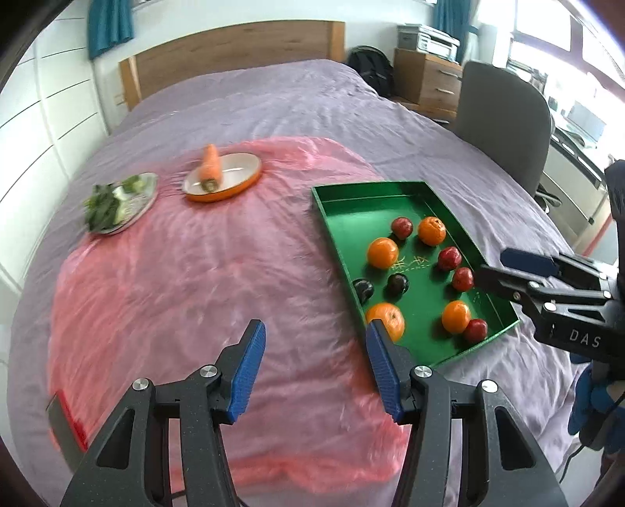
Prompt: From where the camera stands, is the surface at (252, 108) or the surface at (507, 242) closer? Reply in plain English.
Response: The surface at (507, 242) is nearer.

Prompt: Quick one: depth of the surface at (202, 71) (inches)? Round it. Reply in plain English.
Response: 41 inches or so.

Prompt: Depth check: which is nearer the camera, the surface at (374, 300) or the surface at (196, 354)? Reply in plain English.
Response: That would be the surface at (196, 354).

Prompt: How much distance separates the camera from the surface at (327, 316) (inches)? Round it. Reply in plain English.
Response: I'd estimate 10 inches.

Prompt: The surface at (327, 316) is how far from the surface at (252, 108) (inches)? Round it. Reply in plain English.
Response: roughly 33 inches

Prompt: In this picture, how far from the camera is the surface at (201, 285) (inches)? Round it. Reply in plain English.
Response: Approximately 11 inches.

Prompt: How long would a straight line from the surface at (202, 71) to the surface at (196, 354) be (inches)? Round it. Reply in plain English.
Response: They're about 65 inches apart.

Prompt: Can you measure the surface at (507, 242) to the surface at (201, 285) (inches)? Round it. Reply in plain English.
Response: Best guess: 20 inches.

